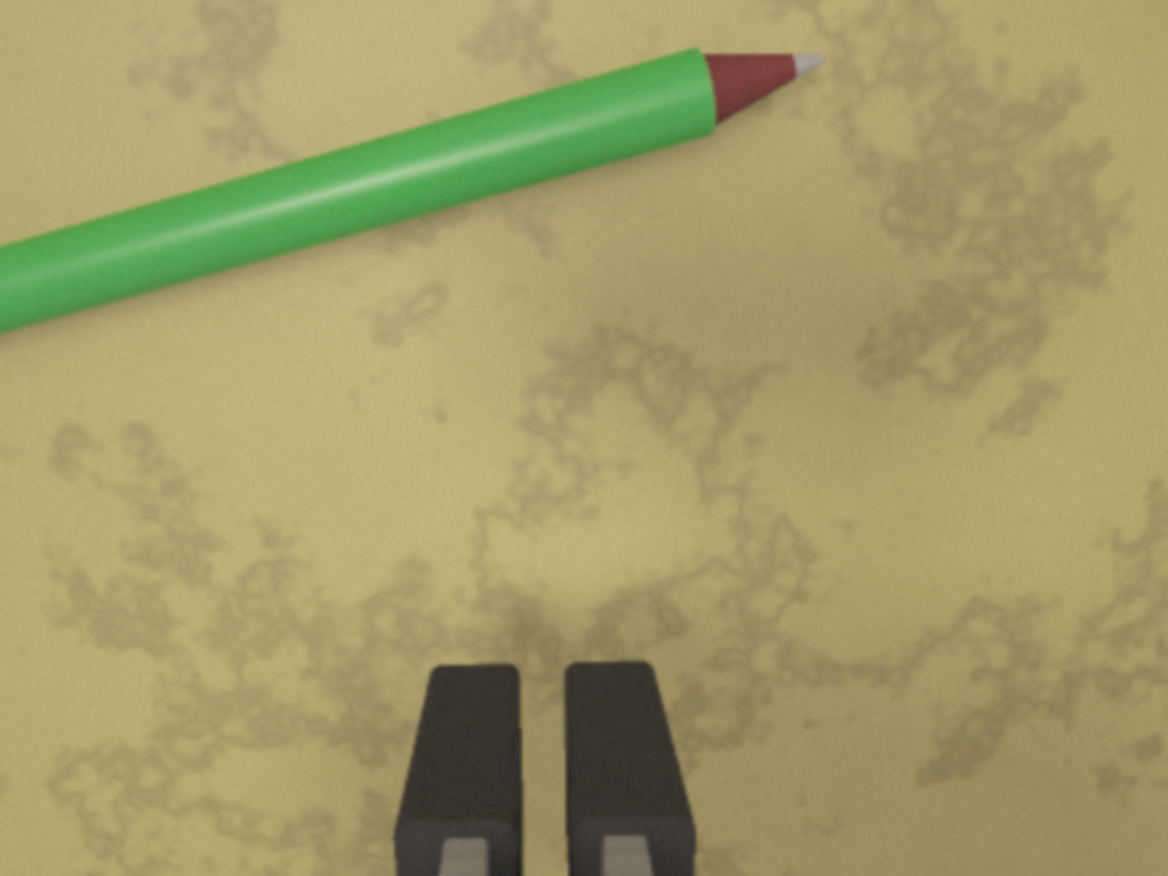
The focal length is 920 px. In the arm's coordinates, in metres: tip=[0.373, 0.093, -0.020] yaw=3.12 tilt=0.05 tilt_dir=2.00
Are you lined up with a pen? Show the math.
Pen: at (325, 196)
Going straight down, the gripper lands at: (536, 630)
Offset right in the picture ≈ -0.024 m
Offset up in the picture ≈ 0.064 m
Picture right, in the arm's axes = (cos(yaw), sin(yaw)) = (cos(3.12), sin(3.12)) = (-1.000, 0.022)
Picture up, in the arm's axes = (-sin(yaw), cos(yaw)) = (-0.022, -1.000)
Move = offset right · picture right + offset up · picture up = -0.024 · (-1.000, 0.022) + 0.064 · (-0.022, -1.000) = (0.023, -0.065) m
New position = tip + move = (0.373, 0.093) + (0.023, -0.065) = (0.396, 0.028) m
Distance to move = √(0.023² + (-0.065)²) = 0.069 m
Lined up (within 0.02 m)? 0.069 ≥ 0.02, so no
